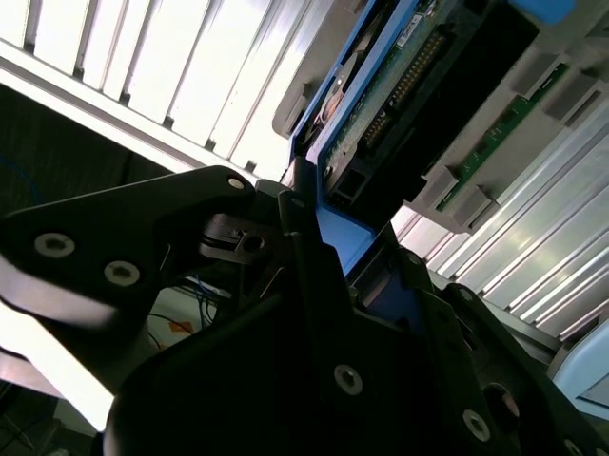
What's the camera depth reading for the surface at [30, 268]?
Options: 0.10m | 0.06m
0.06m
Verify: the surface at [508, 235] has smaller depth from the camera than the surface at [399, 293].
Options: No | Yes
No
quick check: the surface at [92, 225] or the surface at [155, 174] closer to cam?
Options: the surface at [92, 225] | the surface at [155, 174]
the surface at [92, 225]
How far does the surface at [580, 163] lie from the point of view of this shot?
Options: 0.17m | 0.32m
0.32m
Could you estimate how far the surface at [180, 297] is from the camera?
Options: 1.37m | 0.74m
1.37m
